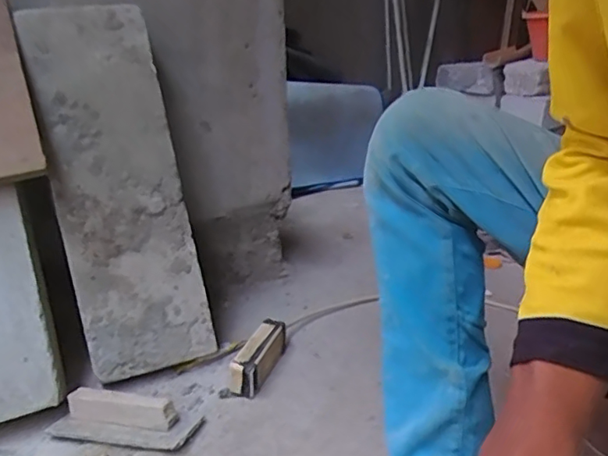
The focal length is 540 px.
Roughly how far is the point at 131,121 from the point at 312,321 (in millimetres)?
494

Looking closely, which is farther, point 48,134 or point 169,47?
point 169,47

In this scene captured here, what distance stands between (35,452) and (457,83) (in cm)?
195.3

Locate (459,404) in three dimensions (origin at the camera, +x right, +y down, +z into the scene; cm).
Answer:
(14.6, 16.6, 51.1)

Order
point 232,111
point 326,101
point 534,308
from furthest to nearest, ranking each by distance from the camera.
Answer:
1. point 326,101
2. point 232,111
3. point 534,308

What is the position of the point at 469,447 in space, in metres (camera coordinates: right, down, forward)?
(0.155, 0.205, 0.509)

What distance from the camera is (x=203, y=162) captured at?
3.538 feet

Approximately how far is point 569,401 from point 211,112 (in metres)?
0.90

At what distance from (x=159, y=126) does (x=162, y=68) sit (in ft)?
0.39

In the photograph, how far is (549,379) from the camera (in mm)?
310

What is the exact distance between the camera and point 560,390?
0.999 feet

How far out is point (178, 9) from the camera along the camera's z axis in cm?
105.3

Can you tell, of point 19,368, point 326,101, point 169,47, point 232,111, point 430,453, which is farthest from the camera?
point 326,101

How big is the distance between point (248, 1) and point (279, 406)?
0.83 m

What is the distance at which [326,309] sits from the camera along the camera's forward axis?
1.10 m

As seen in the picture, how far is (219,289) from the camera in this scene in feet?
3.85

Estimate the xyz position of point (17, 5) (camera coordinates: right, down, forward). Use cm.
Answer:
(-48.9, -38.0, 93.0)

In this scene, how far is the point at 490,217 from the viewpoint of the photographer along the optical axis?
0.52 meters

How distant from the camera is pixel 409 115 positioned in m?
0.53

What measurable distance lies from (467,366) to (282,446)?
1.088ft

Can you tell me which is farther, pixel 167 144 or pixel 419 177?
pixel 167 144

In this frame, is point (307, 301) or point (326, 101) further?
point (326, 101)

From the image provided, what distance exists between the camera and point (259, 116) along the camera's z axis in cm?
114.2
